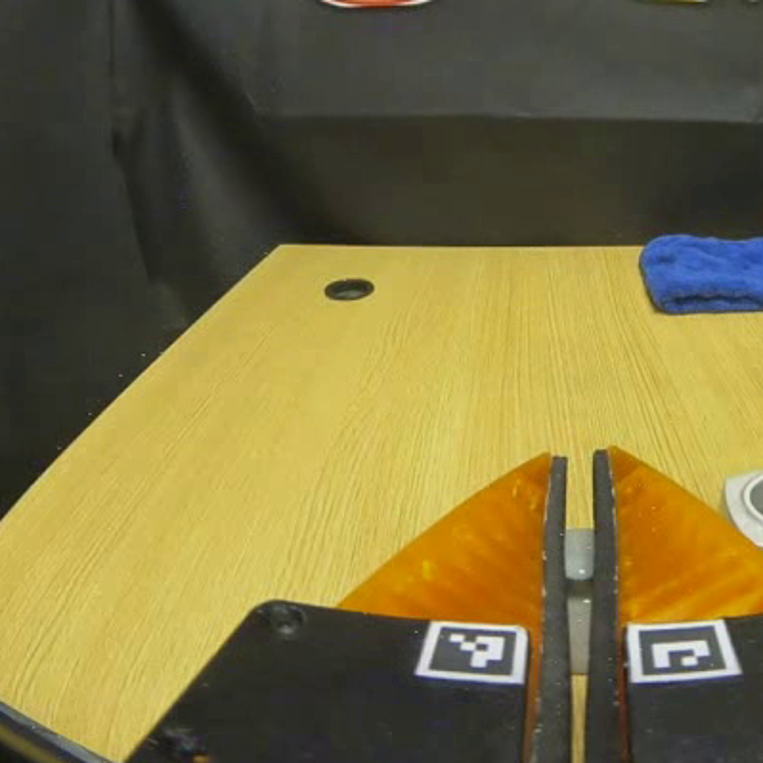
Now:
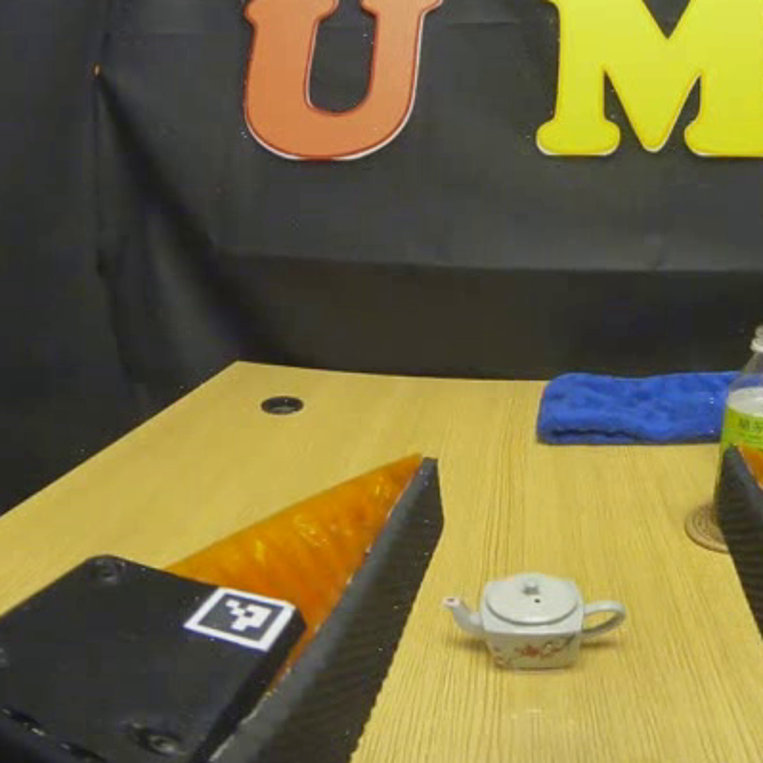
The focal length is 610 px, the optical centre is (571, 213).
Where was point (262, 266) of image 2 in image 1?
[312, 132]
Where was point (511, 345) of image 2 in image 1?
[597, 205]
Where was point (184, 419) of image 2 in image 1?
[235, 320]
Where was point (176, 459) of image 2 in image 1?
[240, 361]
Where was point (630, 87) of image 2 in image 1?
out of view
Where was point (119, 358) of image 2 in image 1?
[140, 254]
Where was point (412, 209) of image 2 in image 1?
[491, 59]
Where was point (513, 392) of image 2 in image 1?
[606, 260]
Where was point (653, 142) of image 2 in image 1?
out of view
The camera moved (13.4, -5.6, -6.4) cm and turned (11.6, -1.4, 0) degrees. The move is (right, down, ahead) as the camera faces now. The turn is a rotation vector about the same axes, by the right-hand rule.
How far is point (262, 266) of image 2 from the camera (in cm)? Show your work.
Same point in image 1: (312, 132)
Lens distortion: too large to triangulate
Depth ≈ 78.9 cm
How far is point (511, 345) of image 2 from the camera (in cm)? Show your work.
Same point in image 1: (597, 205)
Lens distortion: too large to triangulate
Depth ≈ 79.6 cm
